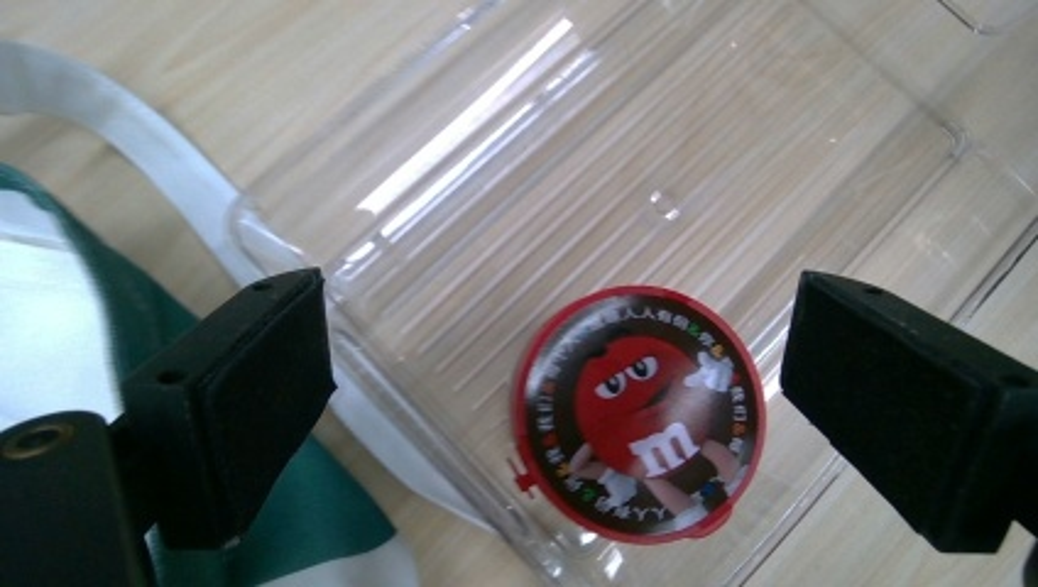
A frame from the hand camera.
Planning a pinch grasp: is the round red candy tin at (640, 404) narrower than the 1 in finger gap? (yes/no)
No
